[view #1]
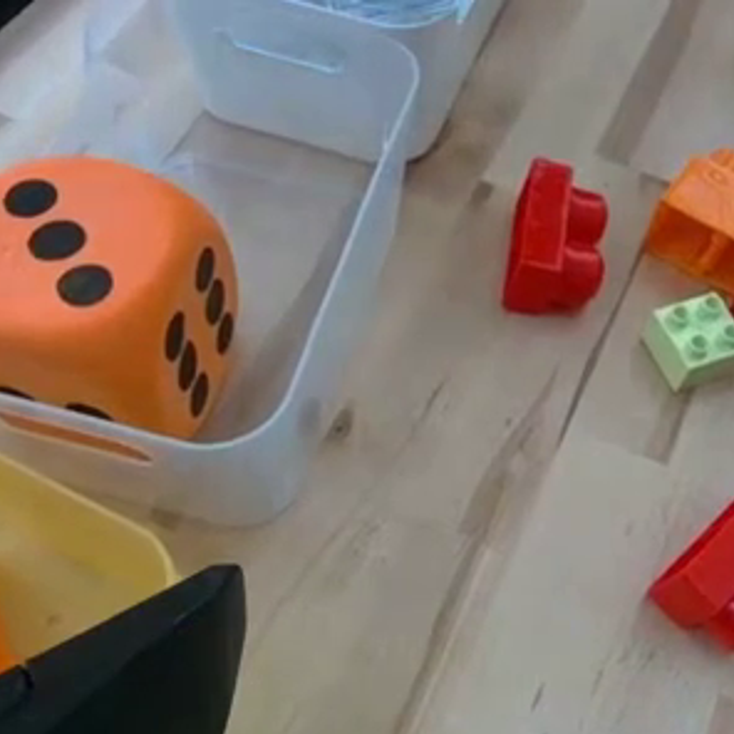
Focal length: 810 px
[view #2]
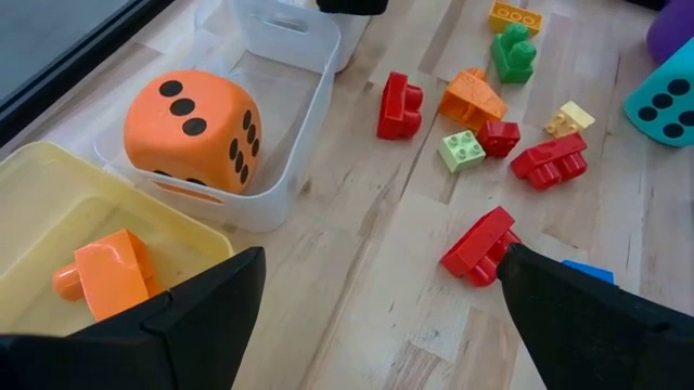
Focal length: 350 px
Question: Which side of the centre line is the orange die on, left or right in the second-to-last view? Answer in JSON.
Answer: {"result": "left"}

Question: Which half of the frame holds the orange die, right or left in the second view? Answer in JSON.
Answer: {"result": "left"}

